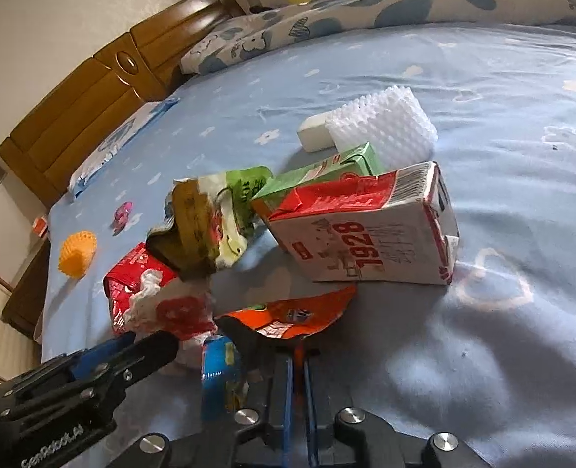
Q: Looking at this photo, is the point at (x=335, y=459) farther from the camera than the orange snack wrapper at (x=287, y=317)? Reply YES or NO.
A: NO.
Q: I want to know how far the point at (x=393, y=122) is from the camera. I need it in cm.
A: Estimated at 20.2 cm.
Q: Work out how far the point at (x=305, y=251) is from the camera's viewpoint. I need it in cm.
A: Maybe 15.8 cm.
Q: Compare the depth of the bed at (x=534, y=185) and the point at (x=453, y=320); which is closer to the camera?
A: Should be the point at (x=453, y=320).
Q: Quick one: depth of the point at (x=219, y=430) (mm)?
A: Somewhere near 67 mm.
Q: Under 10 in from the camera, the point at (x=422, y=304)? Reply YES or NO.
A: YES.
